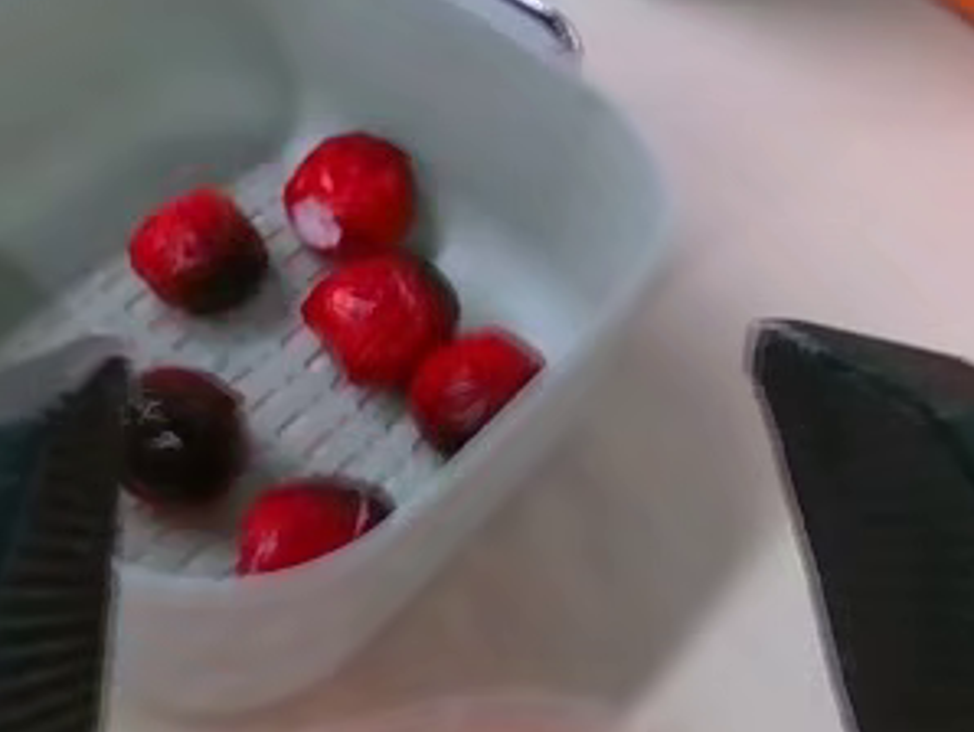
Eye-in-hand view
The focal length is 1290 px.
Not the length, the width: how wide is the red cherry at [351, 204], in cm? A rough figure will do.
Around 3 cm
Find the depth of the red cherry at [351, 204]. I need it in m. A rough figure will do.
Around 0.29 m
